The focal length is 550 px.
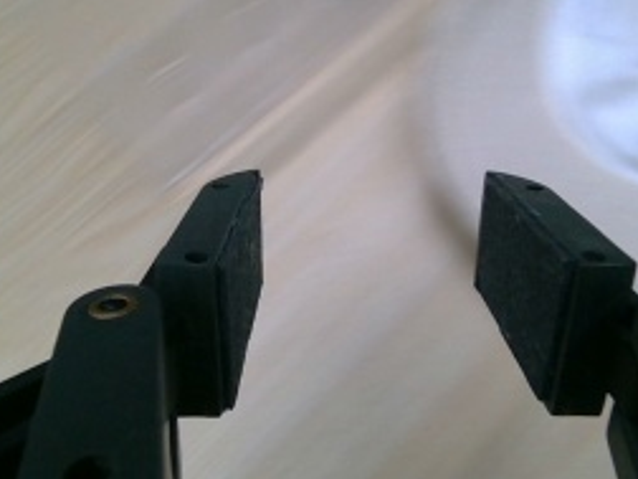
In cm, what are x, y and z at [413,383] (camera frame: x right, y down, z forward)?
(3.2, 4.8, 18.3)

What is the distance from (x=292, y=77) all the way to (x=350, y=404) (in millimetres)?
154

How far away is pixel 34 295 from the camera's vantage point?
22.4 cm

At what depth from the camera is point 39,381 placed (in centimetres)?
7.1

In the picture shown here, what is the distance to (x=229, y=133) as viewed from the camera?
9.84 inches

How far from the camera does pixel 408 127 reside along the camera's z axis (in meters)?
0.236

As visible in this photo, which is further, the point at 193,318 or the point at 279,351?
the point at 279,351

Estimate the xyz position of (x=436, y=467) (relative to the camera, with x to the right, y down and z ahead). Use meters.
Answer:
(0.036, 0.070, 0.170)

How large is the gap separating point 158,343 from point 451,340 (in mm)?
139

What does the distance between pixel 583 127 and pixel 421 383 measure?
12.7cm

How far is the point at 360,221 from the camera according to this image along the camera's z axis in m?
0.217

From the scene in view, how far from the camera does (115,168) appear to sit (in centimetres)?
25.1

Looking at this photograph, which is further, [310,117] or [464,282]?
[310,117]

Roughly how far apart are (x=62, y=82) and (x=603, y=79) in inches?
10.38

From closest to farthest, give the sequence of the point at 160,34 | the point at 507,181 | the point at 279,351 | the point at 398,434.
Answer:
1. the point at 507,181
2. the point at 398,434
3. the point at 279,351
4. the point at 160,34

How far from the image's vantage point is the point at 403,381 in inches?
7.24

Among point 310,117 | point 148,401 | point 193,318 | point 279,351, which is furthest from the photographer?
point 310,117

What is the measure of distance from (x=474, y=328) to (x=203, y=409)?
0.417ft

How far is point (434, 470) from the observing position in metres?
0.169

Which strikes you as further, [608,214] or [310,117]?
[310,117]

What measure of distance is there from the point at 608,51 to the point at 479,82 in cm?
6.0

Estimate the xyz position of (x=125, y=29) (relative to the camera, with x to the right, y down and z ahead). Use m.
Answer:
(-0.106, -0.116, 0.300)

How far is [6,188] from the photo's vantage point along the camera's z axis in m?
0.255
